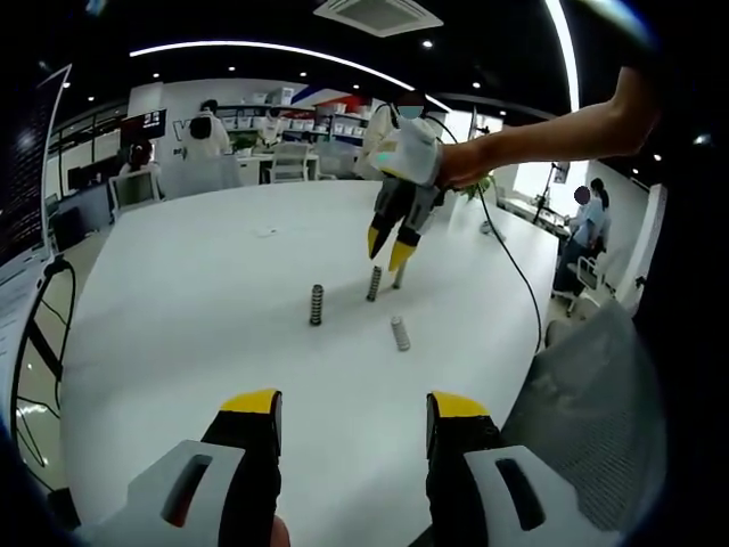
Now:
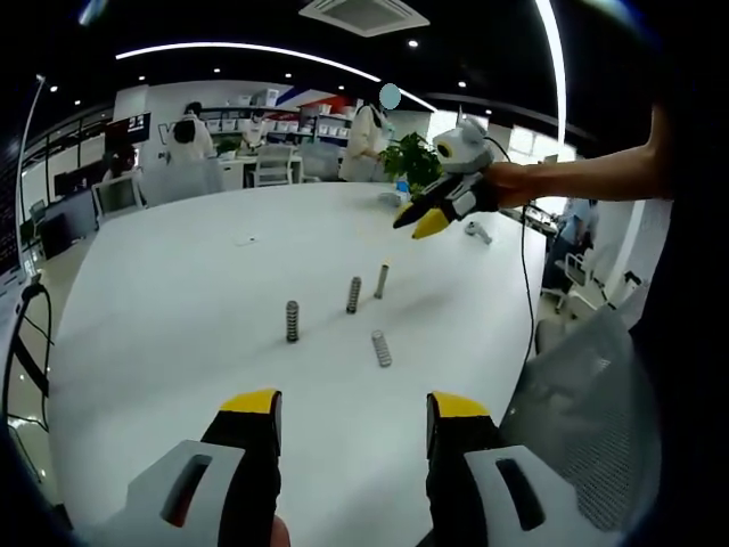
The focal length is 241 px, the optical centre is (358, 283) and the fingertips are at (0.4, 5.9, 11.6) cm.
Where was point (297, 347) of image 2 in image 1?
[320, 330]
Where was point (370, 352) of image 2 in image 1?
[389, 337]
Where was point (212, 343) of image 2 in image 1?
[234, 327]
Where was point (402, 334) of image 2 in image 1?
[420, 322]
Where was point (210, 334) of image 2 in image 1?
[232, 318]
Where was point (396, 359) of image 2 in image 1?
[415, 344]
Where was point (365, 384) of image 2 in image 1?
[377, 374]
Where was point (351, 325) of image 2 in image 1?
[371, 312]
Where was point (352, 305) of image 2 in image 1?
[372, 293]
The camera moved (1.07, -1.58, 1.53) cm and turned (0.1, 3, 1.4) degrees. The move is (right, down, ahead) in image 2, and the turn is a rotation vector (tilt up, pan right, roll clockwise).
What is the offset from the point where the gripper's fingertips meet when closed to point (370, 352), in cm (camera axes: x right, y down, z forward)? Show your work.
Match in image 1: (389, 337)
Lens distortion: too large to triangulate
Depth by eye ≈ 29.9 cm
Right of the camera ≈ 1.6 cm
Down from the camera ≈ 8.8 cm
From the fingertips = (right, down, depth) − fingertips = (1.6, 8.8, 29.9) − (0.4, 5.9, 11.6) = (1.2, 2.9, 18.3) cm
Between the fingers? no
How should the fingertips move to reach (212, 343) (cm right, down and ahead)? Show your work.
Match in image 1: (234, 327)
Lens distortion: too large to triangulate
Depth by eye ≈ 26.2 cm
Right of the camera ≈ -18.7 cm
Down from the camera ≈ 7.7 cm
From the fingertips = (right, down, depth) − fingertips = (-18.7, 7.7, 26.2) − (0.4, 5.9, 11.6) = (-19.1, 1.8, 14.6) cm
Between the fingers? no
